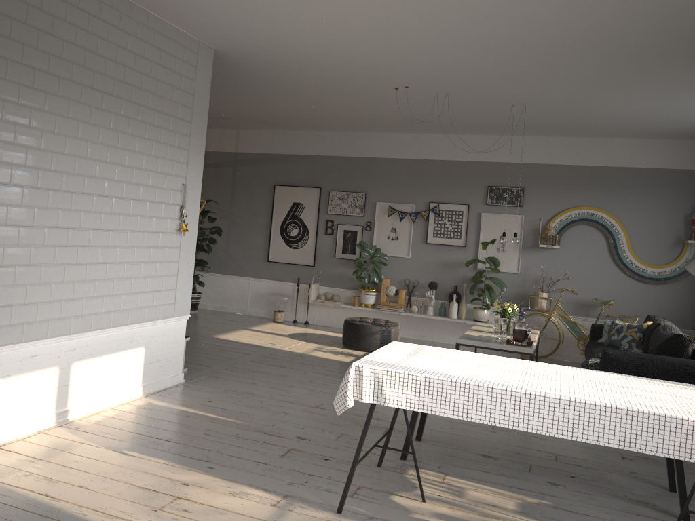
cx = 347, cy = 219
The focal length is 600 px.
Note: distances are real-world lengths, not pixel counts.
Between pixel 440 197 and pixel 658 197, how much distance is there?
2.82m

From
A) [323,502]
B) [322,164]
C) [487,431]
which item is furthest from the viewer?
[322,164]

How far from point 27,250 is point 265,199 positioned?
606 cm

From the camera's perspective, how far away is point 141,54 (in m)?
4.52

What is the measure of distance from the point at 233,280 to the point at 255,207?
1.24 m

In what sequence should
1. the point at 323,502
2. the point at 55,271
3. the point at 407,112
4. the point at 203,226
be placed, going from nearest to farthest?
the point at 323,502 < the point at 55,271 < the point at 407,112 < the point at 203,226

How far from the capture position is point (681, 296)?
24.9 ft

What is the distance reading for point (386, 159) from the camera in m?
9.02

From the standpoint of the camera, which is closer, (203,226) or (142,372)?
(142,372)

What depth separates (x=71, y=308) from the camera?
13.3 feet

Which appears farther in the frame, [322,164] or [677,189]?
[322,164]

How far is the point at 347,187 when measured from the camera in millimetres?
9214

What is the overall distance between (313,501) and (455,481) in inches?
37.0

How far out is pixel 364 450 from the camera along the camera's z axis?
13.2ft

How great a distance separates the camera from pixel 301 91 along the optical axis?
6824mm

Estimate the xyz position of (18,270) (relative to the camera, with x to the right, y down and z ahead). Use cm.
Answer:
(-199, 31, 364)

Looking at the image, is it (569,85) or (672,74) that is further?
(569,85)

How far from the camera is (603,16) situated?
3938 millimetres

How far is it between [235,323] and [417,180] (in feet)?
11.1

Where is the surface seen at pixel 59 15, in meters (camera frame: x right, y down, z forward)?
(-1.81, -1.28, 3.78)

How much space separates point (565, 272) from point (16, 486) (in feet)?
22.5

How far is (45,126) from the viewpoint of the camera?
3.74 metres

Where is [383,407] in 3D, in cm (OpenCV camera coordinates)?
(31, 159, 509)
